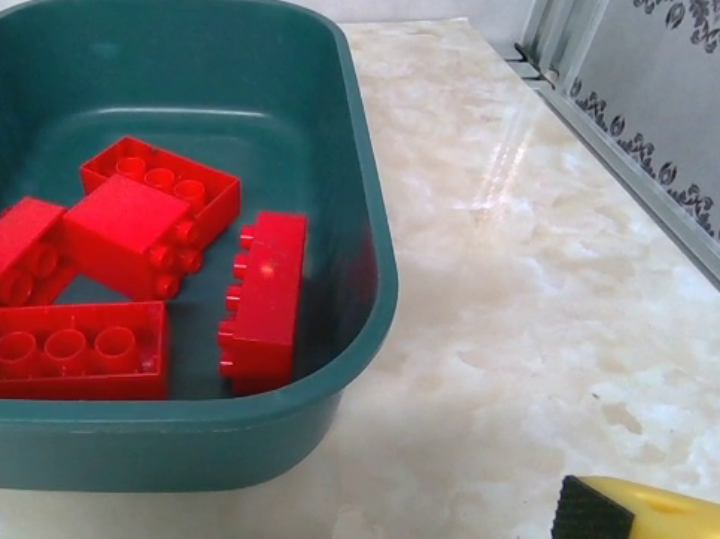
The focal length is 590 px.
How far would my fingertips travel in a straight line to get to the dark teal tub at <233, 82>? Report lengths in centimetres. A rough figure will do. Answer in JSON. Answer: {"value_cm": 27}
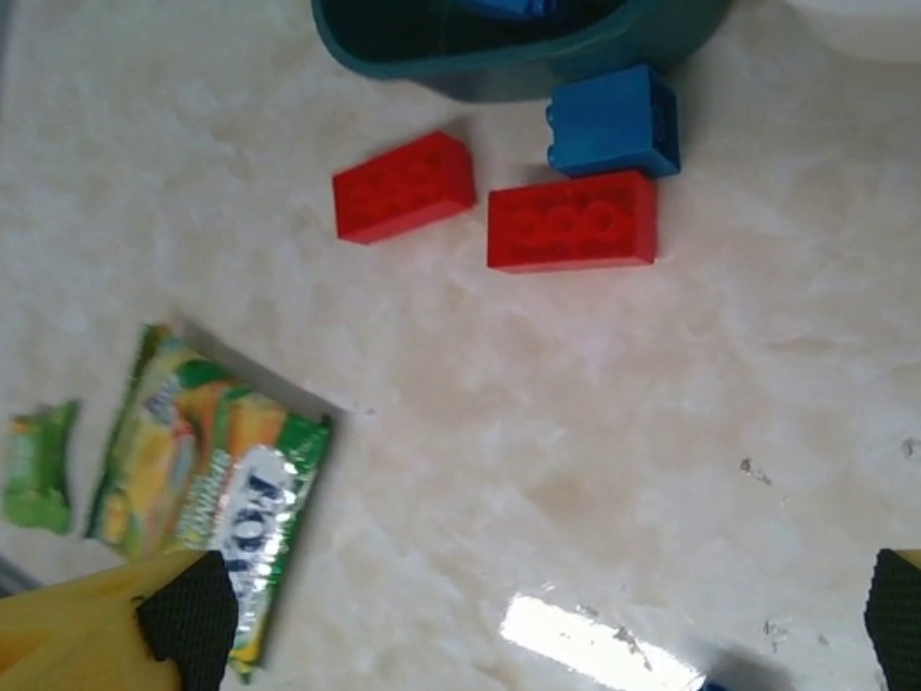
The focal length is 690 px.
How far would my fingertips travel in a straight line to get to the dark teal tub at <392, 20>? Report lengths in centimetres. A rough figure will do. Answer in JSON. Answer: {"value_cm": 28}
